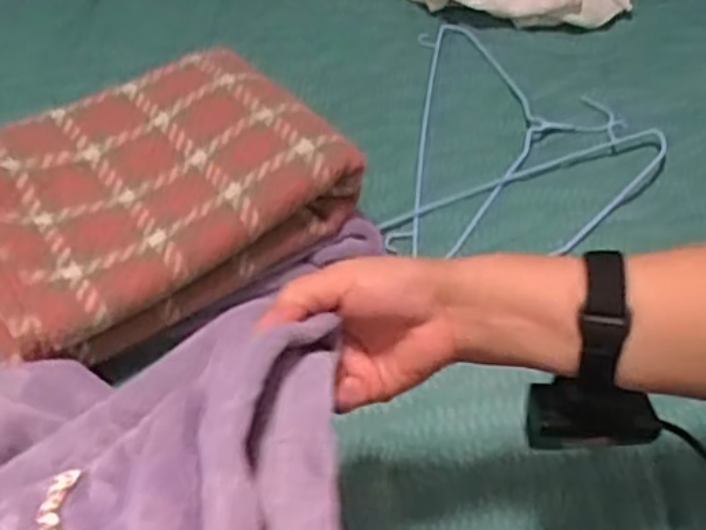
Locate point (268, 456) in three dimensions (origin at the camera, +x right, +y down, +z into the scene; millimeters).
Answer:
(-36, 83, 370)

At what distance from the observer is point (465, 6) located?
1.050m

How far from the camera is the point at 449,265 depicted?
1.430 feet

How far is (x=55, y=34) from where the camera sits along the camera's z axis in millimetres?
1151

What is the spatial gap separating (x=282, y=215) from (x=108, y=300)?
14.7 centimetres

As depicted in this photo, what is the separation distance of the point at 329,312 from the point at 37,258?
0.317 metres

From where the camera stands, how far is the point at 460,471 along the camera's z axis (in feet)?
1.976

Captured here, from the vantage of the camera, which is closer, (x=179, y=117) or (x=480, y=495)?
(x=480, y=495)

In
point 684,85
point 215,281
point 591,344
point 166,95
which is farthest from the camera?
point 684,85

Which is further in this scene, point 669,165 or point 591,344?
point 669,165

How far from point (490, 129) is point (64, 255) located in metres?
0.459

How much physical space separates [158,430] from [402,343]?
128 millimetres

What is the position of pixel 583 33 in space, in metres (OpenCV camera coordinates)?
(0.293, -0.294, 1.024)

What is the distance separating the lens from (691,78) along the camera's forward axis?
3.069 ft

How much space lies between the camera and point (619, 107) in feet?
2.950

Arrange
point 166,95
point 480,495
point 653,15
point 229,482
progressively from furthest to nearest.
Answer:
point 653,15 → point 166,95 → point 480,495 → point 229,482

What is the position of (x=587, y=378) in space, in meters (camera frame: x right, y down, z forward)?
(0.124, 0.060, 0.431)

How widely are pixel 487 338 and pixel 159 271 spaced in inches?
12.26

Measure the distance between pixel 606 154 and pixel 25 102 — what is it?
2.321 feet

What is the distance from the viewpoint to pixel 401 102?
36.72 inches

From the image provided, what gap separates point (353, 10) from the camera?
1110mm

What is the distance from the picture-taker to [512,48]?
1014mm

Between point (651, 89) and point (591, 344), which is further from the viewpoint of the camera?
point (651, 89)
